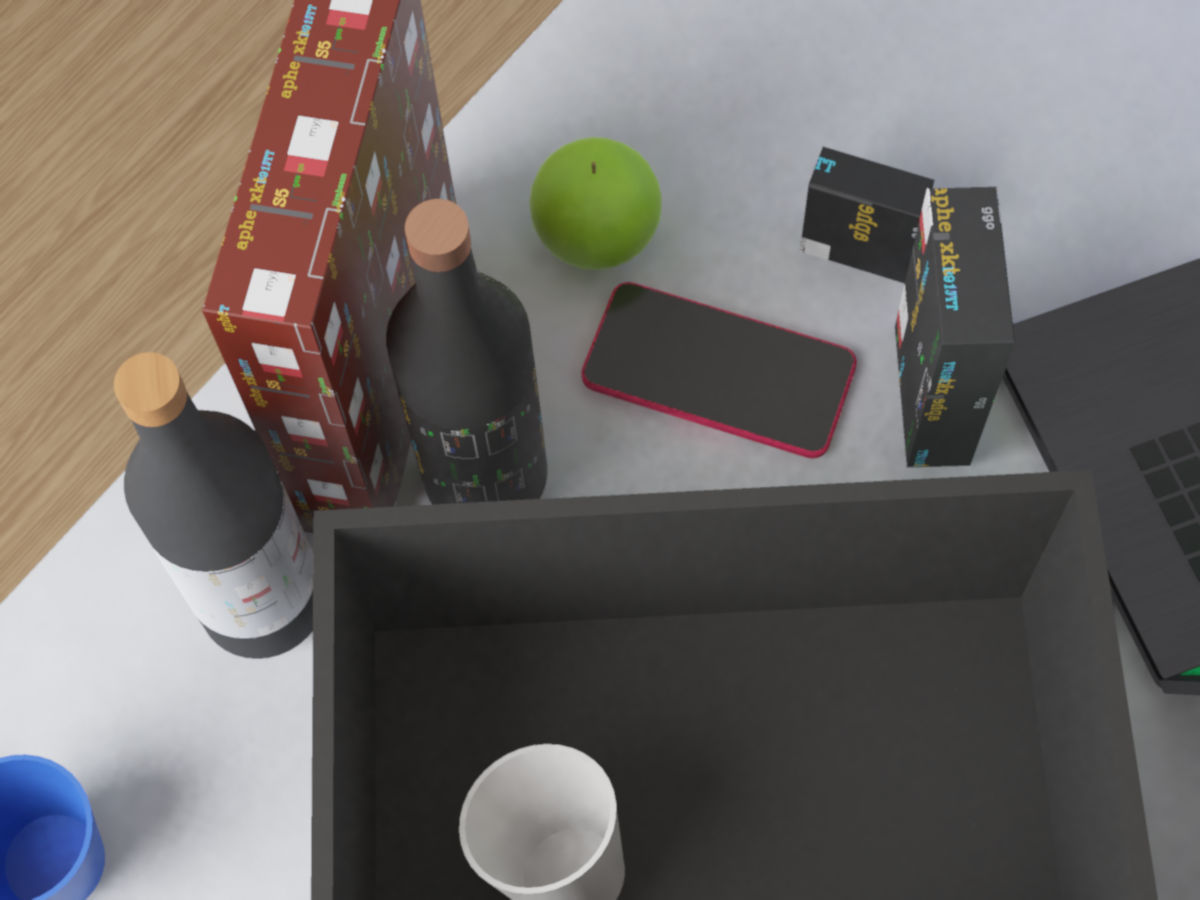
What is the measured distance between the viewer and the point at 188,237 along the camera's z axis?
2.267m

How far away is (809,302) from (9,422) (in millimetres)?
1174

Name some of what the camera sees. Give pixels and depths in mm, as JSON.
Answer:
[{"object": "bottle", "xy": [215, 514], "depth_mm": 1023}, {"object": "phone", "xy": [720, 369], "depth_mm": 1263}]

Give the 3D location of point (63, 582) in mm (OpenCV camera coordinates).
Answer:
(-320, 79, 1228)

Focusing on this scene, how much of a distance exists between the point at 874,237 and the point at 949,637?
0.248m

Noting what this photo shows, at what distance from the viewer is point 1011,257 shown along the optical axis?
129.8cm

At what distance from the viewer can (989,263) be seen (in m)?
1.106

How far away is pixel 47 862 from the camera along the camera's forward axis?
1.157 meters

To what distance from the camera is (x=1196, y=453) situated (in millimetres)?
1230

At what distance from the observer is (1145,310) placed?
4.160 ft

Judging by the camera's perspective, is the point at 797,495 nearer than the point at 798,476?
Yes

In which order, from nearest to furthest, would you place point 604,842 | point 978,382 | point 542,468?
point 604,842 → point 978,382 → point 542,468

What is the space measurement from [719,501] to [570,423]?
0.224 m

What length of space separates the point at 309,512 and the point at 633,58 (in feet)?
1.272

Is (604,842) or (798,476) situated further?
(798,476)

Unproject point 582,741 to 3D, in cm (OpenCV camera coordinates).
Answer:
(-1.0, 16.7, 117.8)

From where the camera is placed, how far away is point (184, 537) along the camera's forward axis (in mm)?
1030

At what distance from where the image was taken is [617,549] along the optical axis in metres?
1.101
